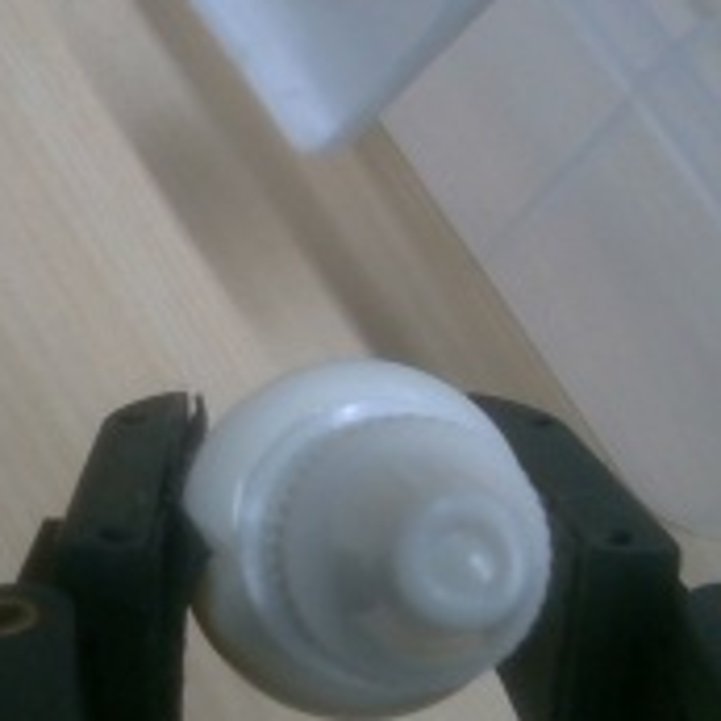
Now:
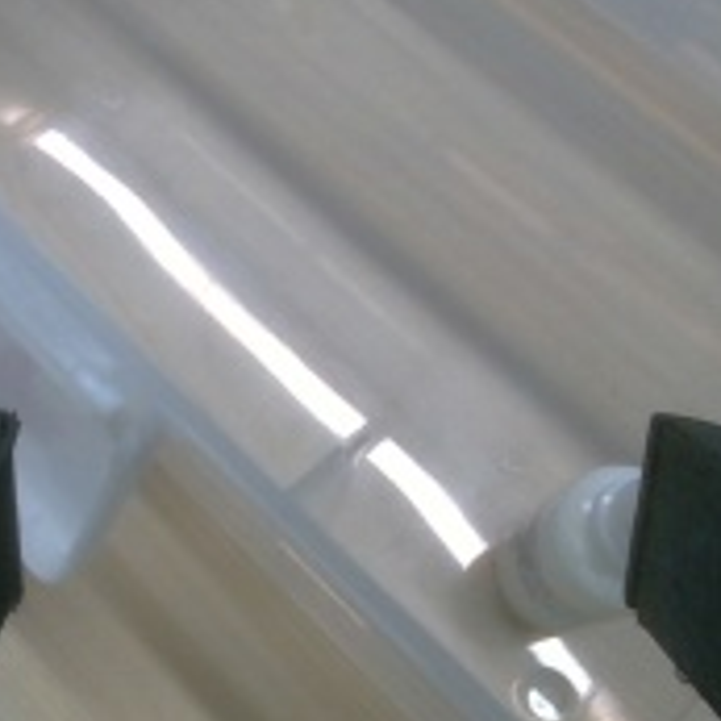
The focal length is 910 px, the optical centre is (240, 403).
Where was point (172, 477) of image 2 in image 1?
[379, 127]
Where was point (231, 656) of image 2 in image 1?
[409, 317]
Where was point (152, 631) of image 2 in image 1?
[333, 276]
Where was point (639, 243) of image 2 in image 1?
out of view
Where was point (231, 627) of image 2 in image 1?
[414, 289]
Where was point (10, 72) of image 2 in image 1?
out of view
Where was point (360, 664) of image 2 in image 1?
[536, 352]
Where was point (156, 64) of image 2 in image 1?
out of view
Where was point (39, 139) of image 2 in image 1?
out of view
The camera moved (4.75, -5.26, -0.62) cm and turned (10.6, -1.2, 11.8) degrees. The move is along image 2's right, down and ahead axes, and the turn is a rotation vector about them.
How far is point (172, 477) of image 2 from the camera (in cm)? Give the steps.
Match in image 1: (379, 127)
Lens distortion: small
Without the rotation = (379, 127) rotated by (-10.6, 1.2, -11.8) degrees = (352, 278)
Parallax in y = 278 − 477 = -199 px
Pixels from centre = 278 − 403 = -125 px
Depth = (focal length × move down − pixels from centre × move ahead) / parallax = (910 × (-5.26) − (-125) × (-0.62)) / (-199) = (-4786.6 − 77.5) / (-199) = -4864.1 / (-199) = 24.4 cm
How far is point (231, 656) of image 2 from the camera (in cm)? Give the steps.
Match in image 1: (409, 317)
Lens distortion: small
Without the rotation = (409, 317) rotated by (-10.6, 1.2, -11.8) degrees = (424, 450)
Parallax in y = 450 − 656 = -206 px
Pixels from centre = 450 − 403 = 47 px
Depth = (focal length × move down − pixels from centre × move ahead) / parallax = (910 × (-5.26) − 47 × (-0.62)) / (-206) = (-4786.6 − (-29.14)) / (-206) = -4757.46 / (-206) = 23.1 cm
